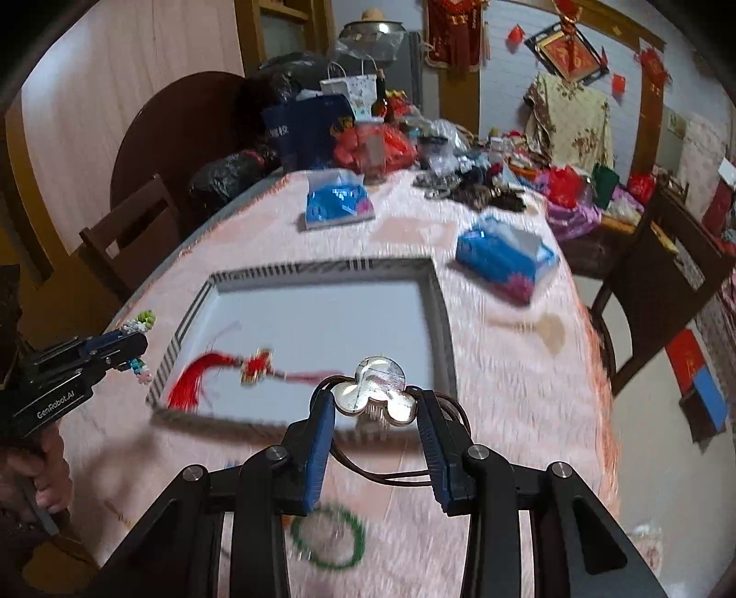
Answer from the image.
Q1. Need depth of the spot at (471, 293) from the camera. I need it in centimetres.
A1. Around 35.7 centimetres

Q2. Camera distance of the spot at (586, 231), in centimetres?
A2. Around 125.3 centimetres

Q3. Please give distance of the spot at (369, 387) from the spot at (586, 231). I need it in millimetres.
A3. Around 1807 millimetres

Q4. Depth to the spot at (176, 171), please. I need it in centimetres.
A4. Around 80.3 centimetres

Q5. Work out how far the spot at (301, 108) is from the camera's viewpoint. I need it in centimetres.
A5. Around 65.7 centimetres

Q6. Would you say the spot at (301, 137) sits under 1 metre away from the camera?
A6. Yes

